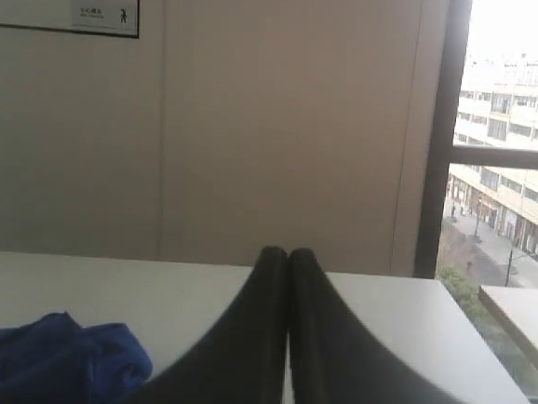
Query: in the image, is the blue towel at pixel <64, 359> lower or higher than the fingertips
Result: Lower.
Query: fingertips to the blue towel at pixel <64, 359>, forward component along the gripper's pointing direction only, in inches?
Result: Around 8.0 inches.
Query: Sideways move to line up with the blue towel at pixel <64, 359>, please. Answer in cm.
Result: Left: 18.2 centimetres.
